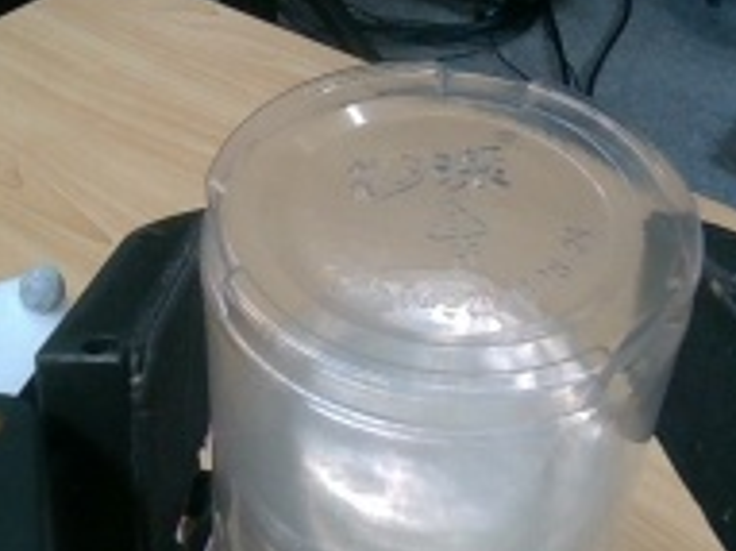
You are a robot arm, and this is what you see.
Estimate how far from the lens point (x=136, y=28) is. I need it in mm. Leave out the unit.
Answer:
534
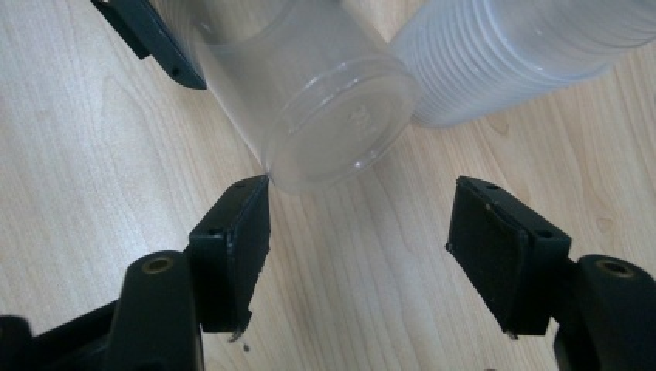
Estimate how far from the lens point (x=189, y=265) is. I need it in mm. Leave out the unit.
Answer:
66
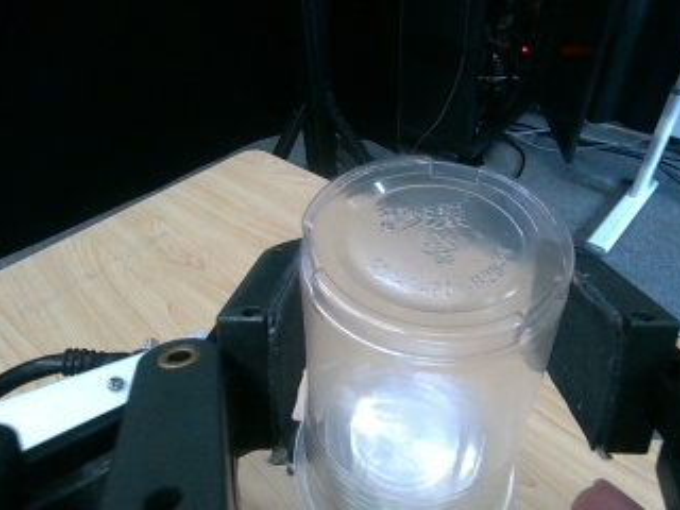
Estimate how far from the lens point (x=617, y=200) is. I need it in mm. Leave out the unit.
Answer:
1544
